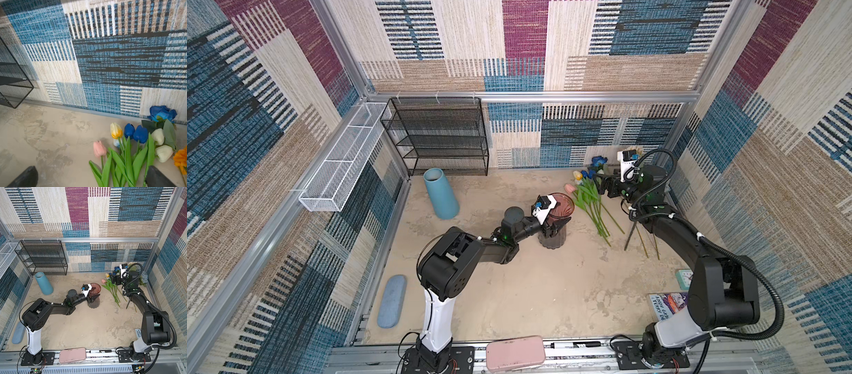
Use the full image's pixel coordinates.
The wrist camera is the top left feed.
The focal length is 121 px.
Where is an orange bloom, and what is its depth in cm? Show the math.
Pixel: (180, 159)
Edges: (183, 148), (183, 175)
Size in pixels = 175 - 148 = 27 px
True size ~ 6.1 cm
Distance from the camera = focal length * true size / size in pixels = 121 * 6.1 / 27 = 27.3 cm
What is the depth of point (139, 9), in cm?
25.7
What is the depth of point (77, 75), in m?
0.440
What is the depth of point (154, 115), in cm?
36.6
